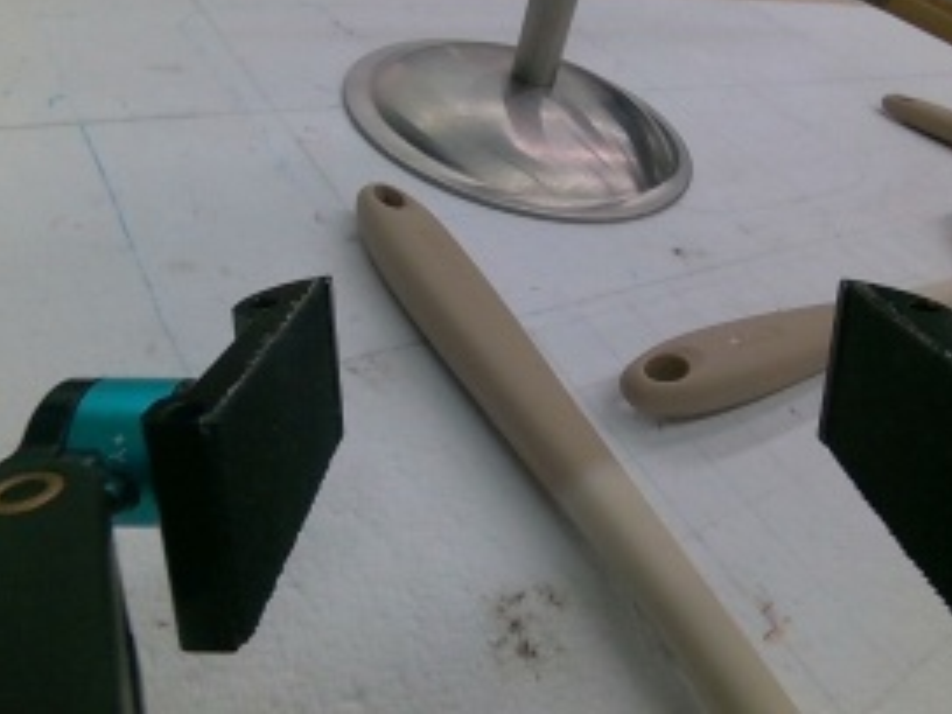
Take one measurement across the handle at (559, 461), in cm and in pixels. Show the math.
Real size ≈ 1.6 cm
Edge pixels: (539, 477), (595, 435)
Apparent size = sqrt((595 - 539)^2 + (477 - 435)^2) = 70 px
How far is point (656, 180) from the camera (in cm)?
30.3
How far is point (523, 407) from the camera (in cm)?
17.5
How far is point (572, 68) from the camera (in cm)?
35.4
